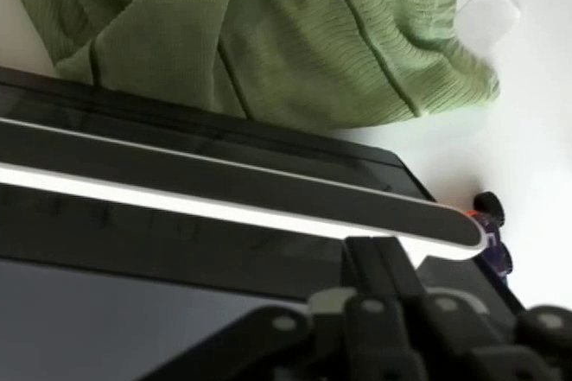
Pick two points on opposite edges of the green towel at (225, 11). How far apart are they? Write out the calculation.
Real size ≈ 24.6 cm
Edge pixels: (28, 11), (454, 11)
Apparent size = 454 − 28 = 426 px
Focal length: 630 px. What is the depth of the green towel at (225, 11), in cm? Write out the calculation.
Depth = focal length × real size / apparent size = 630 × 24.6 / 426 = 36.4 cm
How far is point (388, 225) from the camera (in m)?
0.22
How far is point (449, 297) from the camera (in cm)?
13.0
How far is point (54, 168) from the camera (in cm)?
19.3
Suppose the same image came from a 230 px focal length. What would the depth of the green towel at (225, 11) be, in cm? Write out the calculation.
Depth = focal length × real size / apparent size = 230 × 24.6 / 426 = 13.3 cm
